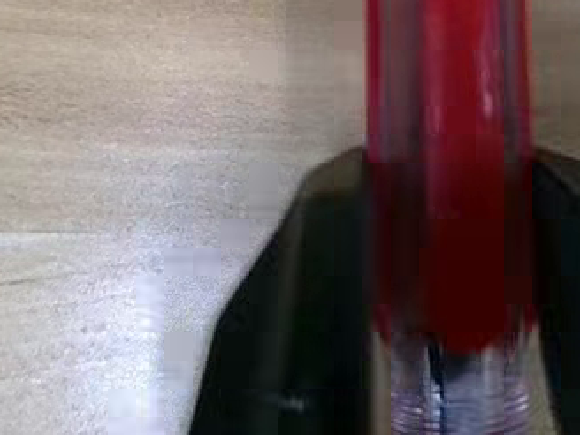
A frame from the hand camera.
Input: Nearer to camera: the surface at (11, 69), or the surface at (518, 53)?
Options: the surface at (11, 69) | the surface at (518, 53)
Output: the surface at (518, 53)
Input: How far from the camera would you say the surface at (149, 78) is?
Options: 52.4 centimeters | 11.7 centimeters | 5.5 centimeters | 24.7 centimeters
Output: 11.7 centimeters
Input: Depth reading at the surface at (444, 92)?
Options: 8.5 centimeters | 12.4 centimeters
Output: 8.5 centimeters
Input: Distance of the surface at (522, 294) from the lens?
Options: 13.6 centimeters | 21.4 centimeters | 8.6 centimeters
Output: 8.6 centimeters
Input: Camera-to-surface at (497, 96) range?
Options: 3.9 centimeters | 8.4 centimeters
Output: 8.4 centimeters
